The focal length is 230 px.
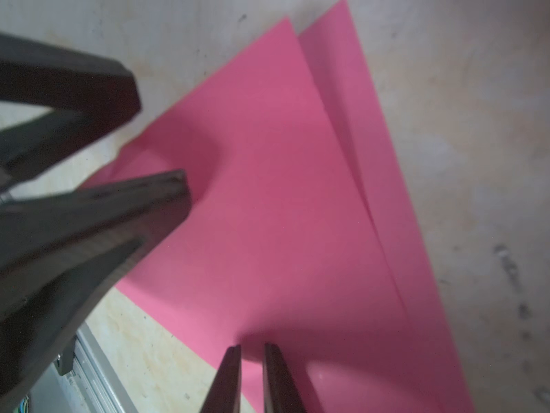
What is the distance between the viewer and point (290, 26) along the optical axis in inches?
2.74

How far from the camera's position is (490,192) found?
56 millimetres

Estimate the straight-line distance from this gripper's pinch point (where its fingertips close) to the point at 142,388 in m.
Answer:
0.128

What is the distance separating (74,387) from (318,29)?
1.157ft

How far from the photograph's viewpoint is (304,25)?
0.068 m

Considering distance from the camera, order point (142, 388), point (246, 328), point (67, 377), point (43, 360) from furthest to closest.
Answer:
point (67, 377) > point (142, 388) > point (246, 328) > point (43, 360)

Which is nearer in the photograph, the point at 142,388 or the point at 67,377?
the point at 142,388

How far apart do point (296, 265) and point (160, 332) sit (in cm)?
10.9

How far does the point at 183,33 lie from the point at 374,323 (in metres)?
0.118

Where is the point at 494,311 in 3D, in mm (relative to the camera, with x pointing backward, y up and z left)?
(-58, -23, -51)

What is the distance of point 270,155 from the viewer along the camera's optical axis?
7.5cm

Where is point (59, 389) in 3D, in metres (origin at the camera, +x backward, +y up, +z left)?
(-0.247, -0.208, 0.264)

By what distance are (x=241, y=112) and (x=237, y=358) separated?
8.1 centimetres

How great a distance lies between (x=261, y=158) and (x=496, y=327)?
0.072m

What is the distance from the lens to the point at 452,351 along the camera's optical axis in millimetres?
62

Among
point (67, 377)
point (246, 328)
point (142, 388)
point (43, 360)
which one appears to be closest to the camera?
point (43, 360)

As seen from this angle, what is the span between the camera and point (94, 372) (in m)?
0.194

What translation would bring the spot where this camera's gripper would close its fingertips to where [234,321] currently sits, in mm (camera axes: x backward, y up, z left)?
(-2, 10, 9)

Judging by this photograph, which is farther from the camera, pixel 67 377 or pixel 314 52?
pixel 67 377

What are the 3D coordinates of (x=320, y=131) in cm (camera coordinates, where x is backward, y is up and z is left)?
(-6.7, 1.9, -1.2)

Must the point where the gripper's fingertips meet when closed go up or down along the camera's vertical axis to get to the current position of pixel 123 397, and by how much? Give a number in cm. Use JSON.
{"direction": "down", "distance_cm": 9.2}

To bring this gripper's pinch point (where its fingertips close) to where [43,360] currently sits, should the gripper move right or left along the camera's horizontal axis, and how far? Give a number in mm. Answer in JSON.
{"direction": "left", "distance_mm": 52}

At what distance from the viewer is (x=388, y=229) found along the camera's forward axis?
6.4cm

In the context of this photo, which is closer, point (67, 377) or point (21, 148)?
point (21, 148)

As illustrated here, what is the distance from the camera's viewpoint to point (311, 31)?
6.6cm

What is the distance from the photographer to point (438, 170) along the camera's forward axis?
0.060 meters

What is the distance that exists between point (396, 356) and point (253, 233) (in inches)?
2.14
